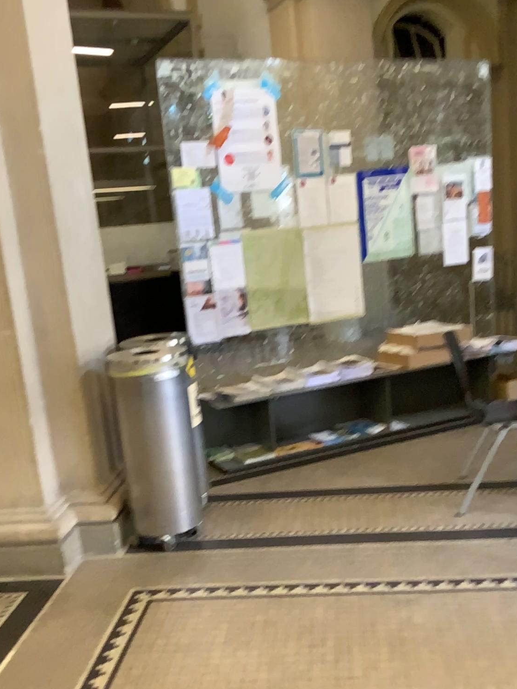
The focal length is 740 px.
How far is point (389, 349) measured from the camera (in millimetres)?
4882

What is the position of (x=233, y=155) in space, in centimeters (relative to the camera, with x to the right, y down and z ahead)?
(-15, -115, 454)

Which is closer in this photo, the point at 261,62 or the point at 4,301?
the point at 4,301

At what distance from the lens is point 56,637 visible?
8.76ft

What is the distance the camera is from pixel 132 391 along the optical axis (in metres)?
3.21

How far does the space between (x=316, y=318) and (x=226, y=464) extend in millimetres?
1173

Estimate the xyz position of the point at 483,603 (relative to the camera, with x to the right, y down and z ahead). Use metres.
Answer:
(0.81, 0.94, 2.62)

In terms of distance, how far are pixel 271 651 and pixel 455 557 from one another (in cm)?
96

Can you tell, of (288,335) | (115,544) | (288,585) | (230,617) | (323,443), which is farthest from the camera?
(288,335)

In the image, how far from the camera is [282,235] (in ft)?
15.5

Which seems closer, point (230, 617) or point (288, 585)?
point (230, 617)

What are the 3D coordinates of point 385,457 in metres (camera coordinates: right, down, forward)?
(0.76, 0.67, 4.33)

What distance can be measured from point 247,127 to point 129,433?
2.20 m

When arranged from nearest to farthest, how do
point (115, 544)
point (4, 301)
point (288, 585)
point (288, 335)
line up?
1. point (288, 585)
2. point (4, 301)
3. point (115, 544)
4. point (288, 335)

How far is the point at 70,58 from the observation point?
3598mm

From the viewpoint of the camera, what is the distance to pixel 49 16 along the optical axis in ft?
11.1

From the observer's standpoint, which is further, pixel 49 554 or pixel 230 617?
pixel 49 554

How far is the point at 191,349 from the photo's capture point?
181 inches

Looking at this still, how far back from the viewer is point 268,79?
4.58 metres

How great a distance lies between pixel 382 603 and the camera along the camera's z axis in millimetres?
2686

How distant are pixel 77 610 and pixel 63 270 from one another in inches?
57.8

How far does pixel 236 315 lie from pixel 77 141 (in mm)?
1539

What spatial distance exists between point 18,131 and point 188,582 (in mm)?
2034
